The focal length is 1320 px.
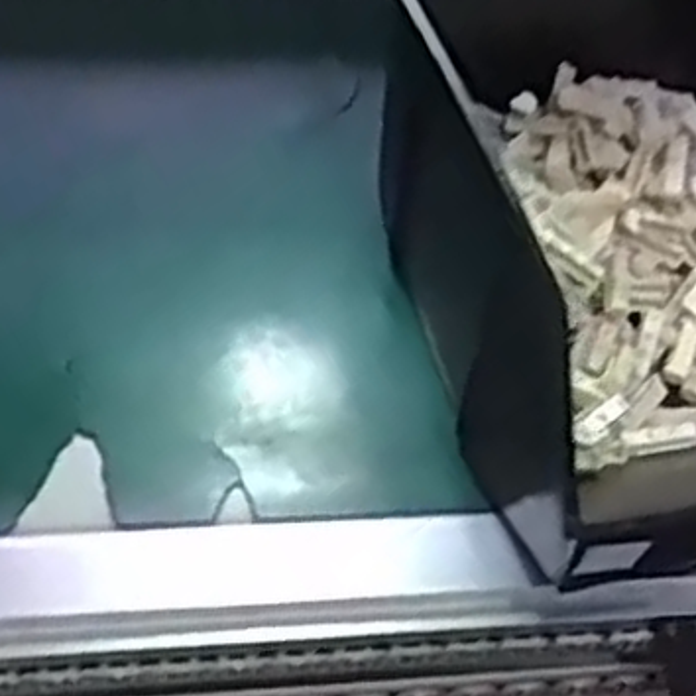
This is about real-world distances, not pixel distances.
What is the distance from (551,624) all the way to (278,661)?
0.09 meters

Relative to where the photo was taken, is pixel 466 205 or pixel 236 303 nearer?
pixel 466 205

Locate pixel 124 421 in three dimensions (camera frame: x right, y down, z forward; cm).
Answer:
(-8.0, 2.7, 47.8)

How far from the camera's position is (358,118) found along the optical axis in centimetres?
57.4

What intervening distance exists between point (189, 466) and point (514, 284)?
14.0 centimetres

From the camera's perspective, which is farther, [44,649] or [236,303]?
[236,303]

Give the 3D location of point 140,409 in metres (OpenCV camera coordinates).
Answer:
(-0.075, 0.023, 0.483)

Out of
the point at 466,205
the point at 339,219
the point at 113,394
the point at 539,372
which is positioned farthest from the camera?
the point at 339,219

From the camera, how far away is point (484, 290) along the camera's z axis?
43.3 cm

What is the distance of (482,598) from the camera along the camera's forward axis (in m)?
0.44

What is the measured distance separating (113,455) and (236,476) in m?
0.04

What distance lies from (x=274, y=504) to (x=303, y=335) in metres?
0.08

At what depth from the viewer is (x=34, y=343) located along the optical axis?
0.49 meters

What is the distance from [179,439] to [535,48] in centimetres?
19.6

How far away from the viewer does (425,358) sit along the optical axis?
51.1cm

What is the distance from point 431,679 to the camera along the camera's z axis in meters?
0.45

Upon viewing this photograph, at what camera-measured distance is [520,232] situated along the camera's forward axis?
1.302 ft

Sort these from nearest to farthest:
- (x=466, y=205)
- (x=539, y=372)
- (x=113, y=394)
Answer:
1. (x=539, y=372)
2. (x=466, y=205)
3. (x=113, y=394)

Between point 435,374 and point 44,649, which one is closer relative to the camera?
point 44,649

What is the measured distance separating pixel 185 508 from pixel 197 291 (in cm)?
9.4

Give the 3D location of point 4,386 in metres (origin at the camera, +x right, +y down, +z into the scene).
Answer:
(-0.126, 0.014, 0.490)

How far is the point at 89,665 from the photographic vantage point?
42.1 centimetres

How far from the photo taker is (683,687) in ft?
1.37
